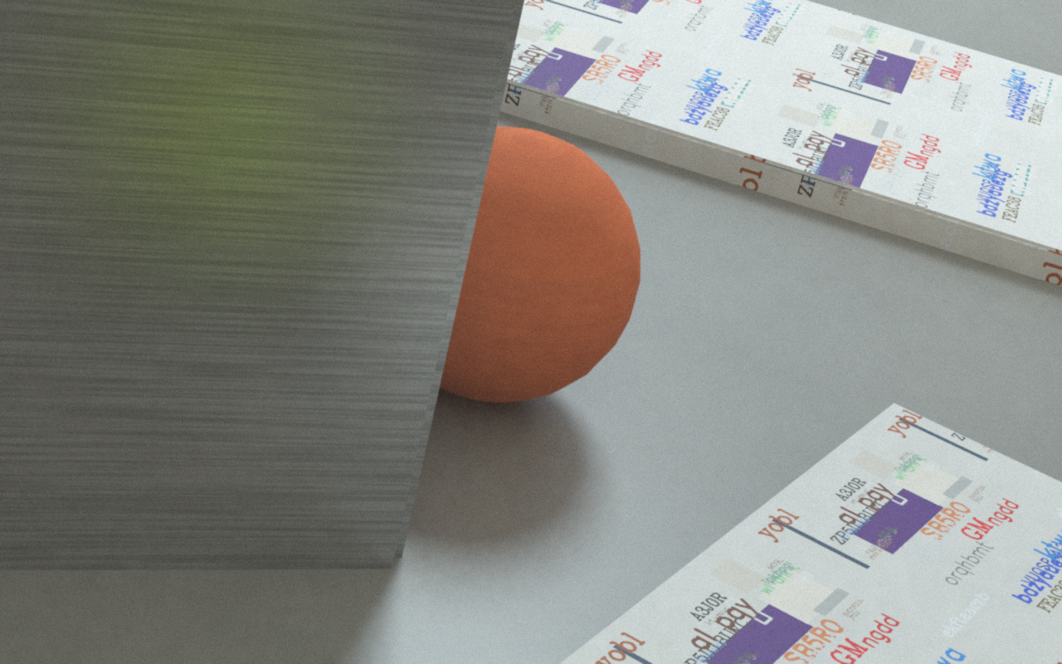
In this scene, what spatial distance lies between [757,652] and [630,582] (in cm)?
5.7

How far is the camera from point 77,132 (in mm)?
344

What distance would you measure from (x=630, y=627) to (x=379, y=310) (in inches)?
2.67

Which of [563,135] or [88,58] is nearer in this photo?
[88,58]

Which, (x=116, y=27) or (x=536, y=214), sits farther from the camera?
(x=536, y=214)

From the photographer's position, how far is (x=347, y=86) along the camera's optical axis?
13.94 inches

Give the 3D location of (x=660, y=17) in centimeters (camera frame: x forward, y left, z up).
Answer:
(68.1, -3.9, 9.6)

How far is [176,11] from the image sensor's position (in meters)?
0.34

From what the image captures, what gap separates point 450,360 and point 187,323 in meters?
0.09

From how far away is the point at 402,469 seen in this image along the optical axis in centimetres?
39.5

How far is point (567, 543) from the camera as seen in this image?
0.42 m

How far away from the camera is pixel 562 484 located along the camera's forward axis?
0.44 m

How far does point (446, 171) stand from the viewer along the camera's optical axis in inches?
14.45

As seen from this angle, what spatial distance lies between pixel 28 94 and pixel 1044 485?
21.2cm

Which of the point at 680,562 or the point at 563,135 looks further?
the point at 563,135

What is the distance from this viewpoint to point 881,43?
70.4 cm

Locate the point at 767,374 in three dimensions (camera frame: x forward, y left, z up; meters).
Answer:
(0.505, -0.054, -0.010)
